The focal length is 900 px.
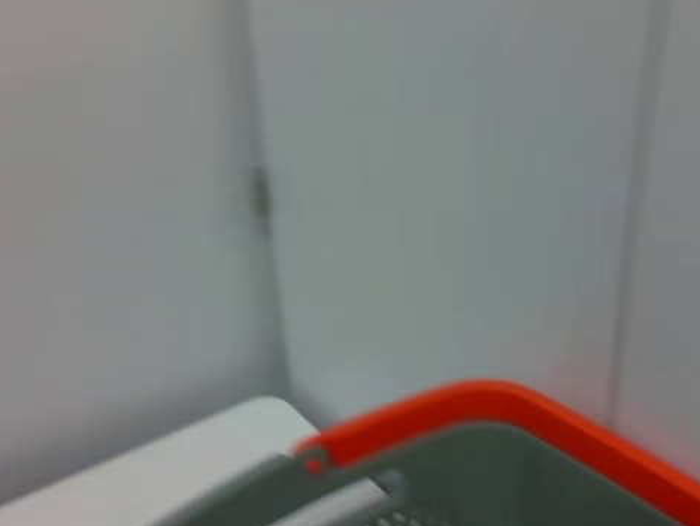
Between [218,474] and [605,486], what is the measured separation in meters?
0.377

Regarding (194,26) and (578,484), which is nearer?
(578,484)

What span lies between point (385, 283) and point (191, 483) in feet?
0.807

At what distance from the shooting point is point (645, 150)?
16.55 inches

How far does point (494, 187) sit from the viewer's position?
52.2 centimetres

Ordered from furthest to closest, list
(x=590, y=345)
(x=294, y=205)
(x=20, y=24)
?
(x=294, y=205) > (x=20, y=24) > (x=590, y=345)

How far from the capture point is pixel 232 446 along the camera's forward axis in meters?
0.791

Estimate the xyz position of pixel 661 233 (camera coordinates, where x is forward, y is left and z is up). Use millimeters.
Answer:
(426, -148, 14)

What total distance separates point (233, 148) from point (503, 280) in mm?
312

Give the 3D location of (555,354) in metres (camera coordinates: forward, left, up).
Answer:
(0.521, -0.120, -0.053)

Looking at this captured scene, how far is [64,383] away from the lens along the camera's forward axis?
780mm

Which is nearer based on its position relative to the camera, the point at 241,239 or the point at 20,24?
the point at 20,24

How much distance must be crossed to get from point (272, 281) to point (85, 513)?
25.4 cm

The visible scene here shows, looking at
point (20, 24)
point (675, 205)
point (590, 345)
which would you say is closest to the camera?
point (675, 205)

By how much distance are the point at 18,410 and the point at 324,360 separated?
259 millimetres

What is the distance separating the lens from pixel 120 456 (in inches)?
31.04

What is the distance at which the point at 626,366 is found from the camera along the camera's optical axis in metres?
0.475

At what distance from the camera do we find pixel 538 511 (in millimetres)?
533

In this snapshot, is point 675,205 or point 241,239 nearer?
point 675,205

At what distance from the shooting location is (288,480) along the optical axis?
47.8 cm

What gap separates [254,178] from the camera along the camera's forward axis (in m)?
0.784

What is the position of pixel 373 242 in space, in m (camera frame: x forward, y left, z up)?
(0.661, -0.017, 0.015)

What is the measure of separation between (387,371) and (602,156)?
31.2cm
